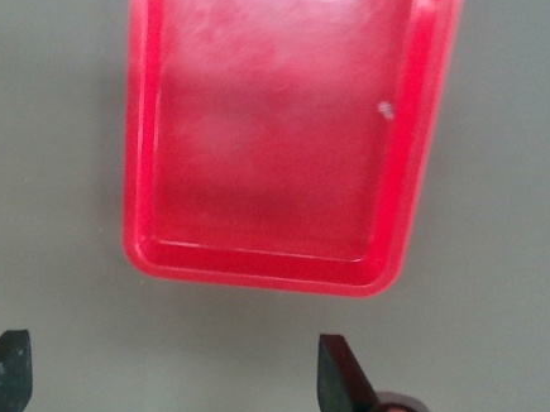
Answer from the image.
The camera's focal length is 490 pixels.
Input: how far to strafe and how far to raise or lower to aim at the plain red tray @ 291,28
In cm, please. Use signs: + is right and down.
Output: [8.3, -14.9]
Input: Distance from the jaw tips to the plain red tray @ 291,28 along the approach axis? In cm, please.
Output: 28.1
